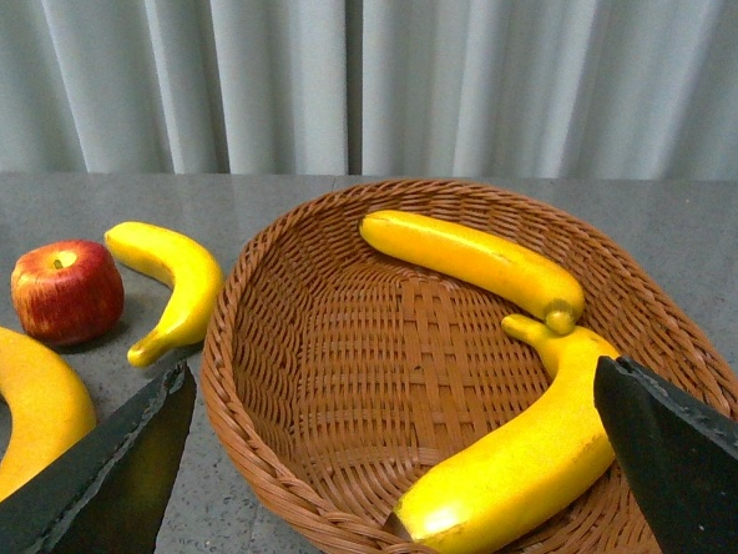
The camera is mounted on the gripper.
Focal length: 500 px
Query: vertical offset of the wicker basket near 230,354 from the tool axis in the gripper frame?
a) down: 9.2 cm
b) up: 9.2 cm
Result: a
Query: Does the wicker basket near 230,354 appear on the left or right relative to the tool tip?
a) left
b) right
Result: a
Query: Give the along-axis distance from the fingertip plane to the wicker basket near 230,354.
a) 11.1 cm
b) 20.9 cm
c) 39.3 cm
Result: a
